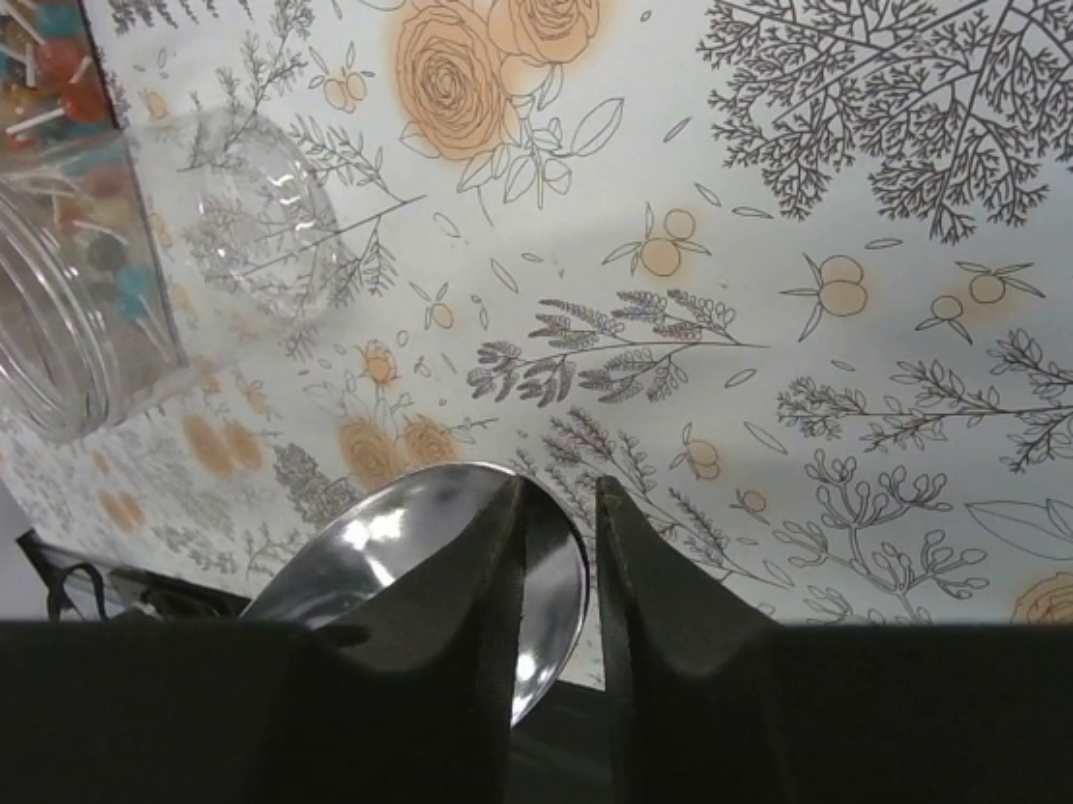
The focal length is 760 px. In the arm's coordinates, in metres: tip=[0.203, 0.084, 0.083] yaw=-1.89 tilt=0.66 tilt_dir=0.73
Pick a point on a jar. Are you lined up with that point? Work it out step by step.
Jar: at (122, 259)
Where the gripper would land if lowered vertically: (719, 340)
Offset right in the picture: about -0.158 m
Offset up in the picture: about 0.012 m
Picture right, in the arm's axes = (cos(yaw), sin(yaw)) = (cos(-1.89), sin(-1.89)) = (-0.314, -0.949)
Picture up, in the arm's axes = (-sin(yaw), cos(yaw)) = (0.949, -0.314)
Move = offset right * picture right + offset up * picture up = -0.158 * (-0.314, -0.949) + 0.012 * (0.949, -0.314) = (0.061, 0.146) m
Goal = tip + move = (0.203, 0.084) + (0.061, 0.146) = (0.264, 0.230) m
Distance to move = sqrt(0.061^2 + 0.146^2) = 0.158 m
Lined up (within 0.02 m)? 0.158 >= 0.02, so no
